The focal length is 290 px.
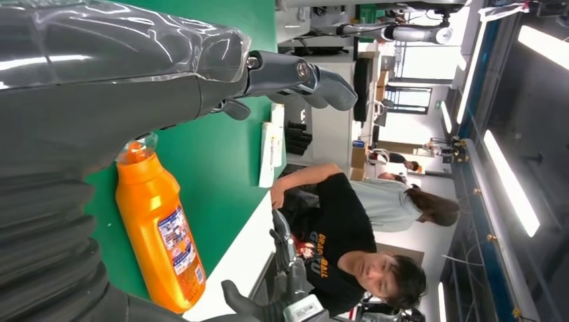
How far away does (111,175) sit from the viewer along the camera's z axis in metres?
0.399

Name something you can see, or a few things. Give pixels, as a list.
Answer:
- bottle (161, 234)
